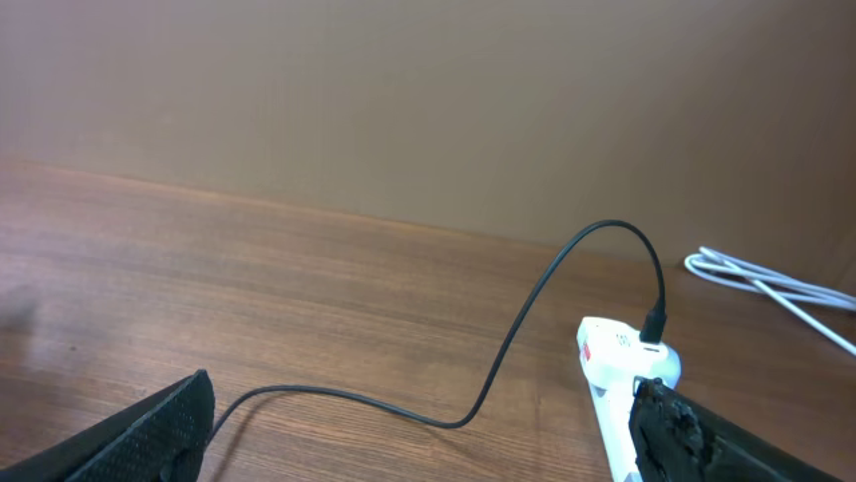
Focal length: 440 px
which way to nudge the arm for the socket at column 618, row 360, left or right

Right

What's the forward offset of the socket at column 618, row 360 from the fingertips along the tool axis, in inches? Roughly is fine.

Around 7 inches

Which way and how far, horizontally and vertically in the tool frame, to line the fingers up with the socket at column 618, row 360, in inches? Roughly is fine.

Right: 6 inches, down: 6 inches

